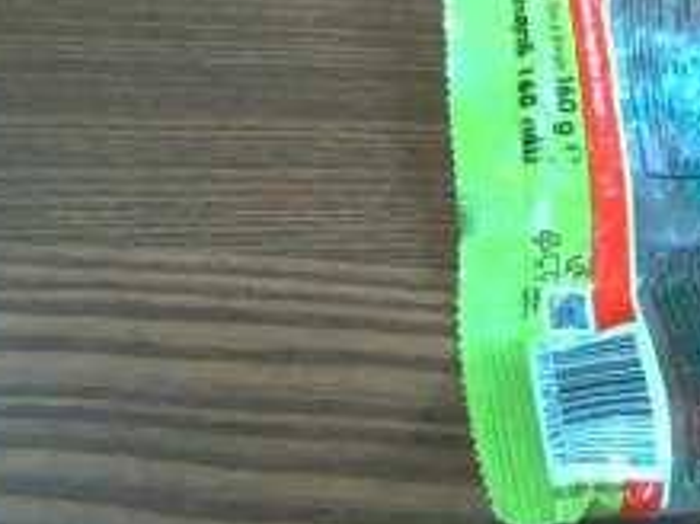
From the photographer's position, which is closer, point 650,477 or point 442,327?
point 650,477

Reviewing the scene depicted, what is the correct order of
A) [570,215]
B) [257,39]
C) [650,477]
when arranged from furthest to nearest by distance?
[257,39]
[570,215]
[650,477]

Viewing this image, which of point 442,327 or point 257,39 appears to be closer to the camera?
point 442,327

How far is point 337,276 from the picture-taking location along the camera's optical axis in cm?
22.3

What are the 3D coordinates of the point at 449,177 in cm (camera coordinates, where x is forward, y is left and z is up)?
(23.8, -2.2, 2.0)

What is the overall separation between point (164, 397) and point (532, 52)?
0.11m

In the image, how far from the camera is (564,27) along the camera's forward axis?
0.23 m

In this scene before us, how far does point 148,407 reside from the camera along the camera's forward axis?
0.20 metres

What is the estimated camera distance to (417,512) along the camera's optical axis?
20.5 cm

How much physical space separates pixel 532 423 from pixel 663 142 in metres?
0.07

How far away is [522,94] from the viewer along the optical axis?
230mm

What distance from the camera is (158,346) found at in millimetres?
209

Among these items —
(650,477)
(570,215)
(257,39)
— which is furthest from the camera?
(257,39)

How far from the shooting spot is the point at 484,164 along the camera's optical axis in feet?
0.74

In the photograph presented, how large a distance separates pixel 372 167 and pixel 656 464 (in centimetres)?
8.7

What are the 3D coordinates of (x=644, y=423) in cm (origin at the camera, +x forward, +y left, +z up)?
(19.7, -5.4, -2.9)

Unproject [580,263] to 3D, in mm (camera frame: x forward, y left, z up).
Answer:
(216, -47, 0)

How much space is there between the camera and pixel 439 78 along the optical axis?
0.816 ft

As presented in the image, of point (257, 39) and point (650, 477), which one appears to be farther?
point (257, 39)

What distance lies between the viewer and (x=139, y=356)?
8.15 inches

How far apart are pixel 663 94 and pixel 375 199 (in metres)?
0.07

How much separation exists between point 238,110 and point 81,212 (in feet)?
0.14

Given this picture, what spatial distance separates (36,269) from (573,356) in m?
0.11
